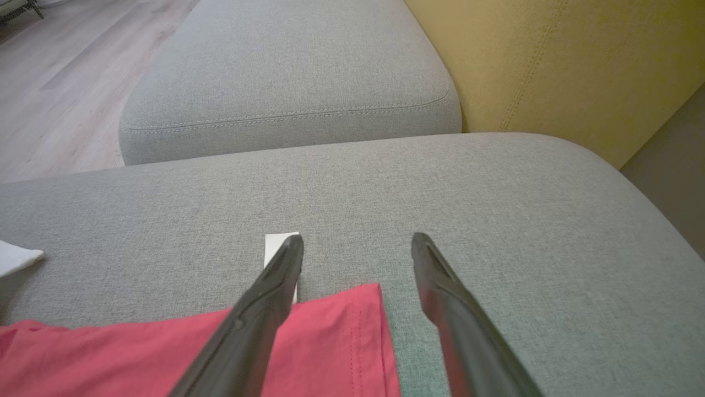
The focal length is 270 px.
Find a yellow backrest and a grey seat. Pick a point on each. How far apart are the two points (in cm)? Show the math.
Yellow backrest: at (576, 70), depth ≈ 32.2 cm
Grey seat: at (280, 73), depth ≈ 41.1 cm
Gap in the image plane ≈ 38.8 cm
Depth gap = 41.1 - 32.2 = 8.9 cm
Total distance = √(gap in the image plane² + depth gap²) = √(38.8² + 8.9²) = 39.8 cm
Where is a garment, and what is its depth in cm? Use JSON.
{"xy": [123, 359], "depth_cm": 14.6}
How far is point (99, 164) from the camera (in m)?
0.84
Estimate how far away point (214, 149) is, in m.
0.40
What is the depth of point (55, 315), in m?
0.17
